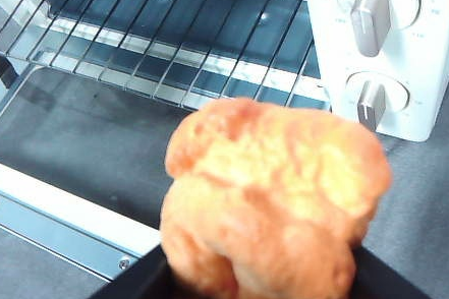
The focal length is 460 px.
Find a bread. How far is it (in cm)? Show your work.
Pixel: (271, 200)
Endpoints: (162, 240), (359, 243)
Size in pixels = √((359 - 162)² + (243 - 240)²) = 197 px
Actual size ≈ 4.3 cm
Distance from the camera = focal length · actual size / size in pixels = 460 · 4.3 / 197 = 10.0 cm
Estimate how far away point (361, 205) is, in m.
0.095
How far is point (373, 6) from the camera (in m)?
0.186
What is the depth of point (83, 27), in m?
0.401
